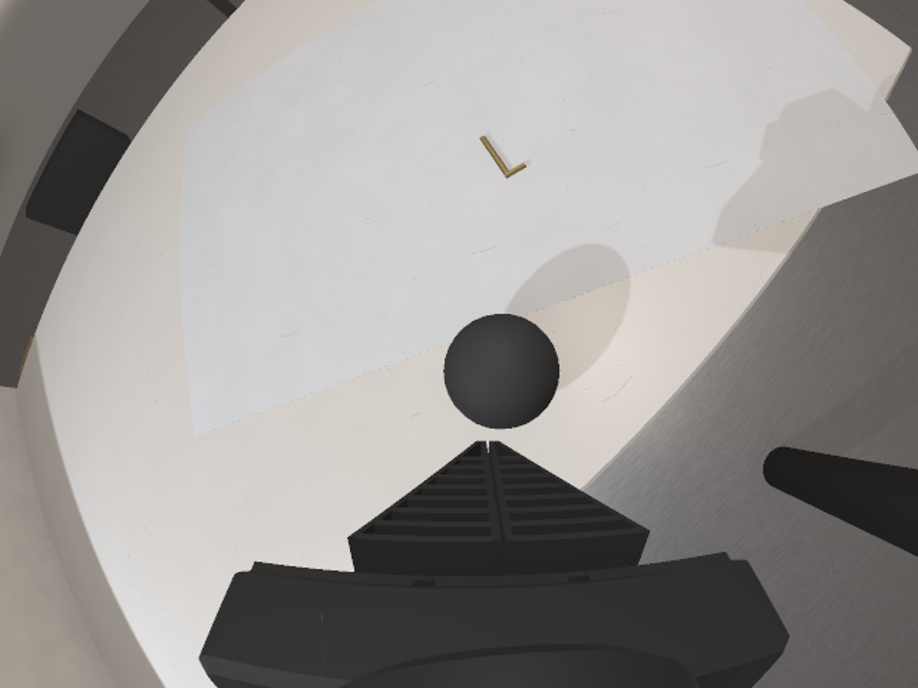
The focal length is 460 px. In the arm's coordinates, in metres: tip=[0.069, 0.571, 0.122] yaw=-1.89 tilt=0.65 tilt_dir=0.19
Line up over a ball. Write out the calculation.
Ball: at (501, 371)
Going straight down, the gripper lands at: (542, 440)
Offset right in the picture ≈ -0.008 m
Offset up in the picture ≈ 0.033 m
Picture right, in the arm's axes = (cos(yaw), sin(yaw)) = (cos(-1.89), sin(-1.89)) = (-0.314, -0.949)
Picture up, in the arm's axes = (-sin(yaw), cos(yaw)) = (0.949, -0.314)
Move = offset right * picture right + offset up * picture up = -0.008 * (-0.314, -0.949) + 0.033 * (0.949, -0.314) = (0.034, -0.003) m
Goal = tip + move = (0.069, 0.571) + (0.034, -0.003) = (0.103, 0.568) m
Distance to move = sqrt(0.034^2 + (-0.003)^2) = 0.034 m
Lined up already (within 0.02 m)? 0.034 >= 0.02, so no
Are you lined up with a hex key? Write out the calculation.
Hex key: at (499, 161)
Going straight down, the gripper lands at: (542, 440)
Offset right in the picture ≈ -0.020 m
Offset up in the picture ≈ 0.172 m
Picture right, in the arm's axes = (cos(yaw), sin(yaw)) = (cos(-1.89), sin(-1.89)) = (-0.314, -0.949)
Picture up, in the arm's axes = (-sin(yaw), cos(yaw)) = (0.949, -0.314)
Move = offset right * picture right + offset up * picture up = -0.020 * (-0.314, -0.949) + 0.172 * (0.949, -0.314) = (0.170, -0.035) m
Goal = tip + move = (0.069, 0.571) + (0.170, -0.035) = (0.239, 0.536) m
Distance to move = sqrt(0.170^2 + (-0.035)^2) = 0.174 m
Lined up (within 0.02 m)? 0.174 >= 0.02, so no
